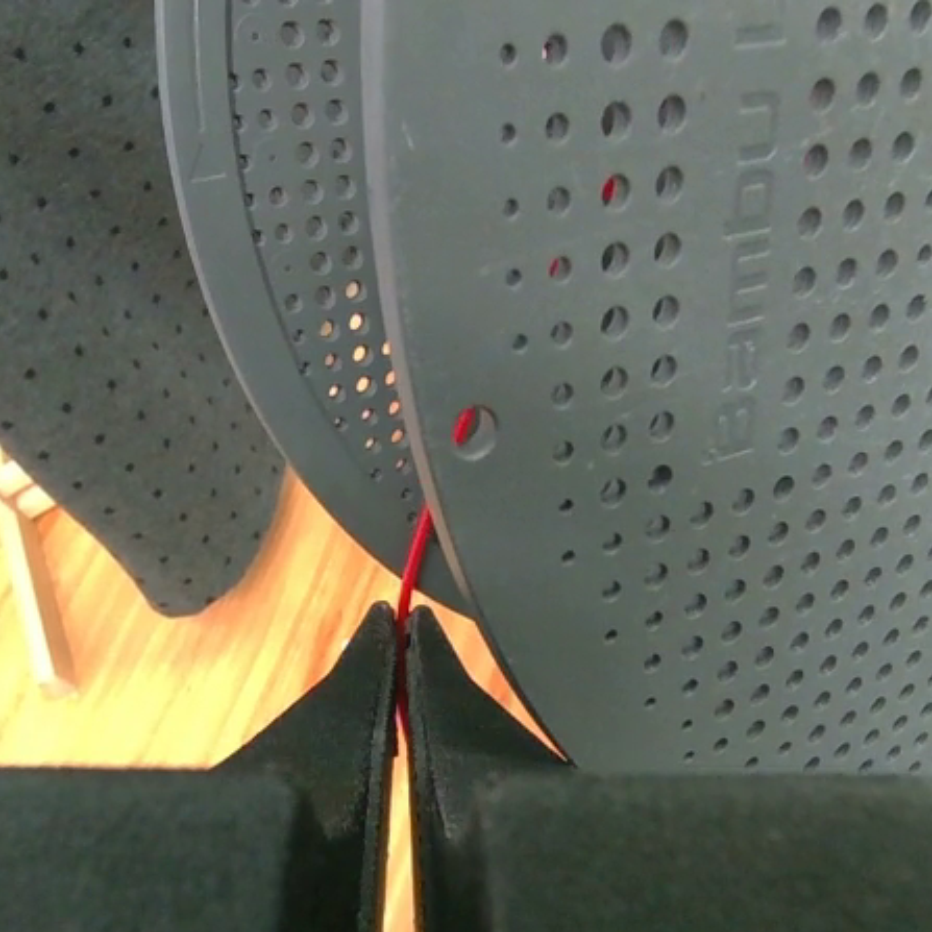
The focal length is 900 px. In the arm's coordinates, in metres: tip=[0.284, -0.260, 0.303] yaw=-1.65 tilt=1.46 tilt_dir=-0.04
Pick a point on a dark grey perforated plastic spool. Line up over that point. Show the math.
Dark grey perforated plastic spool: pixel (855, 516)
Where the gripper would land: (612, 917)
Offset right in the picture ≈ 0.062 m
Offset up in the picture ≈ -0.016 m, ignoring height (the point only appears above the landing spot because of the viewpoint)
Picture right, in the arm's axes = (cos(yaw), sin(yaw)) = (cos(-1.65), sin(-1.65)) = (-0.079, -0.997)
Picture up, in the arm's axes = (-sin(yaw), cos(yaw)) = (0.997, -0.079)
Move = offset right × picture right + offset up × picture up = 0.062 × (-0.079, -0.997) + (-0.016) × (0.997, -0.079) = (-0.021, -0.061) m
Target = tip + move = (0.284, -0.260) + (-0.021, -0.061) = (0.263, -0.321) m
Length of the move = √((-0.021)² + (-0.061)²) = 0.065 m
Lined up before moving (within 0.02 m)? 0.065 ≥ 0.02, so no
